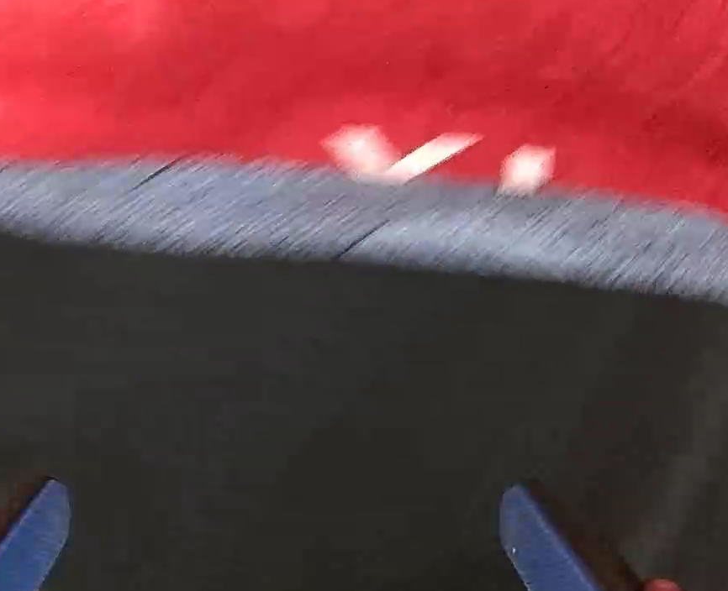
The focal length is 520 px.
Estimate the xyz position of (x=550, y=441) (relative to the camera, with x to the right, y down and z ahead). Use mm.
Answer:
(79, 59, 200)

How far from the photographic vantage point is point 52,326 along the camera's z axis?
223 mm

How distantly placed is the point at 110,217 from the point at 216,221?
2.30 inches

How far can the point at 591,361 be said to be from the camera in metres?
0.211

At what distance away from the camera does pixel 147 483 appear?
7.86 inches

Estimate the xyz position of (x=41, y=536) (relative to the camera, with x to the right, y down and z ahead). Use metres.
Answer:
(-0.065, 0.050, 0.083)

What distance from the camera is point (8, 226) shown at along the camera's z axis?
235 millimetres

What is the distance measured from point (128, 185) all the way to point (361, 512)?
0.193 m

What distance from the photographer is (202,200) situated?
0.784 feet

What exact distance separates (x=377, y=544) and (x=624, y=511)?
108 millimetres

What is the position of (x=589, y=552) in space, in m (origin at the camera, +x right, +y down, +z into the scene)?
(0.044, 0.046, 0.081)

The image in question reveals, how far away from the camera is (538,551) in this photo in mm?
93

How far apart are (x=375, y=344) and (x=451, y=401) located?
4.0 cm

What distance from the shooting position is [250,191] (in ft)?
0.785

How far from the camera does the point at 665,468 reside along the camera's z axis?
0.635 ft

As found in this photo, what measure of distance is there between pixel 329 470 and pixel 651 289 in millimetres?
170

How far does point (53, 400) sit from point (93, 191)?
4.36 inches

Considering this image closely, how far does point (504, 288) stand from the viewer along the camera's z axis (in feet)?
0.726
